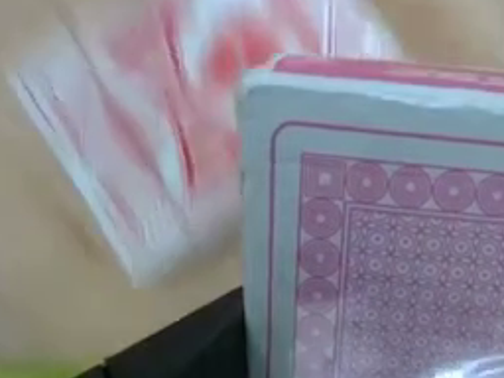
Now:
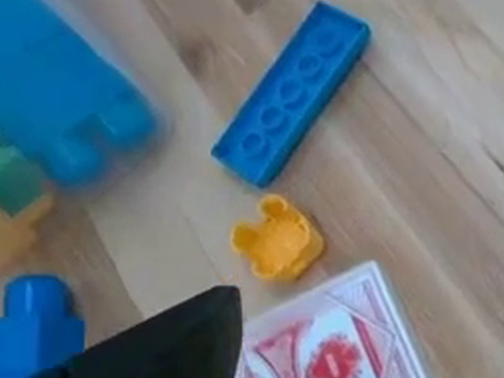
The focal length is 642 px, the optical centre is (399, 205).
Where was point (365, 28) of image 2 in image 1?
out of view
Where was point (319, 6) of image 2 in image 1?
out of view
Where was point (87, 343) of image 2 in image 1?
out of view
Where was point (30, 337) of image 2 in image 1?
out of view
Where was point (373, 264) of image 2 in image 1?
out of view
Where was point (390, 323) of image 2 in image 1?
out of view
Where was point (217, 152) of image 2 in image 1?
out of view
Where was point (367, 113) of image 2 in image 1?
out of view
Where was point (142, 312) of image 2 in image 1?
out of view
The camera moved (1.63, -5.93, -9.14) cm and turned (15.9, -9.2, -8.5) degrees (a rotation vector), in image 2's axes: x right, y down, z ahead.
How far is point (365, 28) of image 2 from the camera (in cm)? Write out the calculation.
In image 1: out of view, so can't triangulate
Depth ~ 31.7 cm
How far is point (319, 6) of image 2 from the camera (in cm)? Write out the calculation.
In image 1: out of view, so can't triangulate
Depth ~ 32.7 cm
